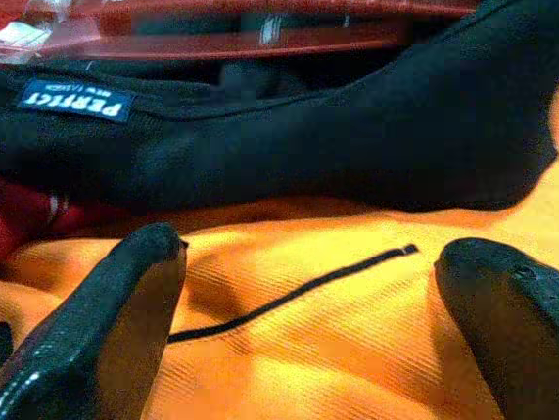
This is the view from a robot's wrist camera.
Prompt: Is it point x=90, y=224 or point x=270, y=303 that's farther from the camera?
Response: point x=90, y=224

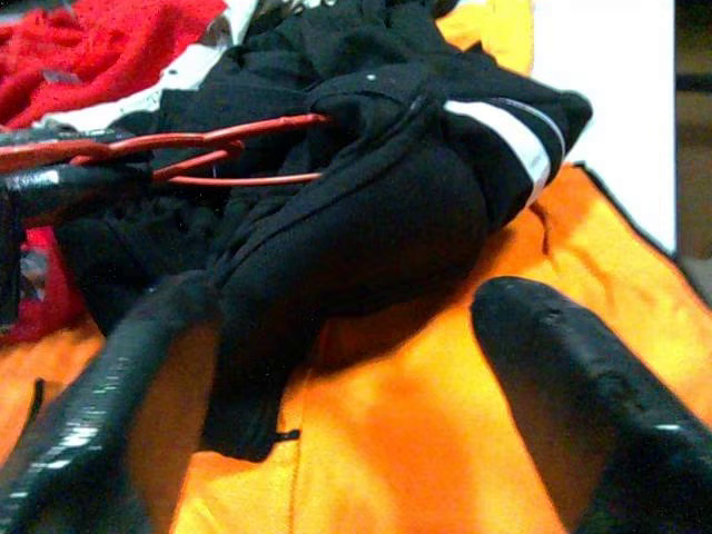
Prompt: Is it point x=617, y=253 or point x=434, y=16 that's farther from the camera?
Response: point x=434, y=16

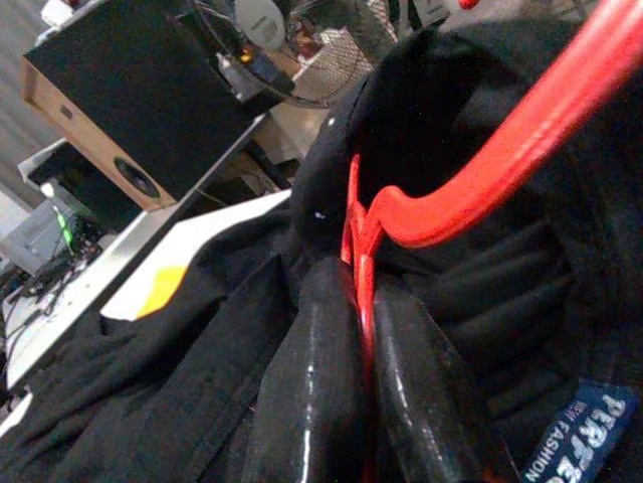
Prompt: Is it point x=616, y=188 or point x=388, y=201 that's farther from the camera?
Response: point x=616, y=188

